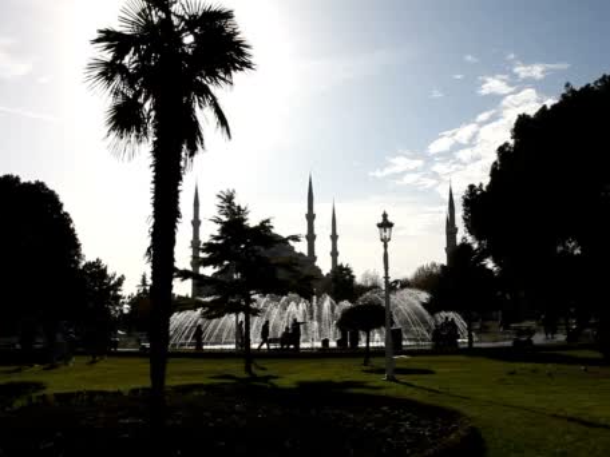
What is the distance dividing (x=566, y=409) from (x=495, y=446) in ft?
14.3

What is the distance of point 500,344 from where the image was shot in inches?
1642

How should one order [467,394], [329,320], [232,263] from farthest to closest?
[329,320] → [232,263] → [467,394]

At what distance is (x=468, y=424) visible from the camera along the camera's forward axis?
1063 cm

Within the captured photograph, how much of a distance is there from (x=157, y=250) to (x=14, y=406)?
300 inches

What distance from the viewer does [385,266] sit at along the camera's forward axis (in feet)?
67.0

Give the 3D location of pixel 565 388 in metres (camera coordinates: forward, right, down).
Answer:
(16.77, 7.61, 4.68)

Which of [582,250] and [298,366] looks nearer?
[298,366]

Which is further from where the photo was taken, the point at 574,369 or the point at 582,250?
the point at 582,250

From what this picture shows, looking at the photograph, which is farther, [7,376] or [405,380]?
[7,376]

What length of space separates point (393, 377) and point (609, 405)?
7095 mm

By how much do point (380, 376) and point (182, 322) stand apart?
3262 centimetres

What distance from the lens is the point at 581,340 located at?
43.2 metres

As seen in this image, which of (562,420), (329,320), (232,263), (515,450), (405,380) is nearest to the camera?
(515,450)

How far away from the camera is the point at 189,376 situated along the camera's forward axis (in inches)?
854

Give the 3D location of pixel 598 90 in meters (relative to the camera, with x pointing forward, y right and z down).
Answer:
(30.42, 15.59, -7.35)

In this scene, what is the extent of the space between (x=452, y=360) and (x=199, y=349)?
1608 cm

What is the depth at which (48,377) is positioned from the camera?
2311 cm

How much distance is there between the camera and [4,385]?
795 inches

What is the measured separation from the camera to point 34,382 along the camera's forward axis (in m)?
20.6

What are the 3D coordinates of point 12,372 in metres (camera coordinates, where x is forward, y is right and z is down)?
(27.16, -13.73, 6.76)

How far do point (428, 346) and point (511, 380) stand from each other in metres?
19.3

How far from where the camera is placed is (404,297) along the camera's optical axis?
51169 mm
